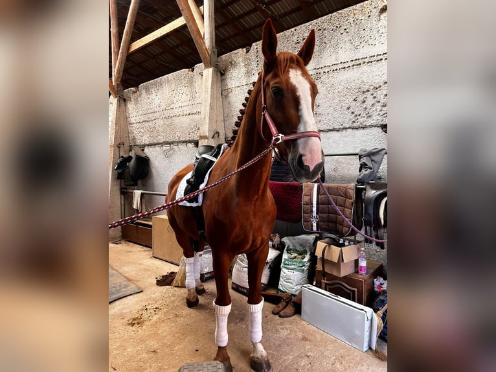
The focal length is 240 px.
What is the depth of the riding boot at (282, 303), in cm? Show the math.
Opposite edges: (288, 293), (276, 315)
Actual size: about 23.7 cm
Size in the image = sqrt((288 - 276)^2 + (315 - 293)^2) = 25 px
Depth = focal length * actual size / size in the image = 240 * 23.7 / 25 = 227.5 cm
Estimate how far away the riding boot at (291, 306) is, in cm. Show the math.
Opposite edges: (301, 291), (279, 317)
Actual size: about 31.3 cm
Size in the image = sqrt((301 - 279)^2 + (317 - 291)^2) = 34 px
Depth = focal length * actual size / size in the image = 240 * 31.3 / 34 = 220.9 cm
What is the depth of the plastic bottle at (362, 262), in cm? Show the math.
Opposite edges: (362, 247), (362, 275)
Actual size: about 24.5 cm
Size in the image = 275 - 247 = 28 px
Depth = focal length * actual size / size in the image = 240 * 24.5 / 28 = 210.0 cm
